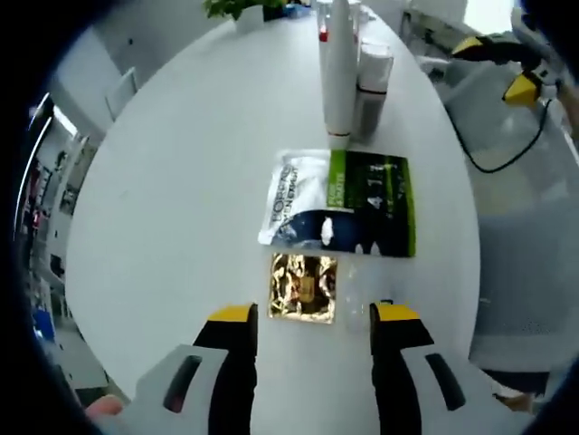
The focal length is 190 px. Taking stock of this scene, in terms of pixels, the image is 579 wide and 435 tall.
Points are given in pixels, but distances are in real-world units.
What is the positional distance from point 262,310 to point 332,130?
194 millimetres

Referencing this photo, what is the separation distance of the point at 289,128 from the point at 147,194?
0.258 metres

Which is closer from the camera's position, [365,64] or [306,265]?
[365,64]

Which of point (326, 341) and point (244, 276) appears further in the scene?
point (244, 276)

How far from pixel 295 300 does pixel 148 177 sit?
0.321 metres

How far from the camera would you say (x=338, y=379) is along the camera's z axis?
0.142m

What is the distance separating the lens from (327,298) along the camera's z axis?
169 millimetres

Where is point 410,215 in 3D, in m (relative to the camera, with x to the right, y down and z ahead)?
(0.108, -0.008, 0.183)

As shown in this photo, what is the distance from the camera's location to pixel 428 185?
7.61 inches

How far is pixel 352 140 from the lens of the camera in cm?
20.2

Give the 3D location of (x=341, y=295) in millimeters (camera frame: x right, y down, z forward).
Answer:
(31, 68, 169)

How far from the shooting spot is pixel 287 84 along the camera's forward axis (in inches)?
10.71

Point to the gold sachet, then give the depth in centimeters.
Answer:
[304,286], 17.5 centimeters

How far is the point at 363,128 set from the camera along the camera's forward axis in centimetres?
18.3

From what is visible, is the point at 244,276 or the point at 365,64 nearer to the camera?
the point at 365,64

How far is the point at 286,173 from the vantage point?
0.212 metres

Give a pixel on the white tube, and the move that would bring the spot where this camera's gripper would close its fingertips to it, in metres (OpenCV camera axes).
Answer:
(338, 68), offset (0.025, -0.166, -0.016)

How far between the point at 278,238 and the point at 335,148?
12.1 cm

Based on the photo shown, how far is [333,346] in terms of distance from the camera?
0.506 feet
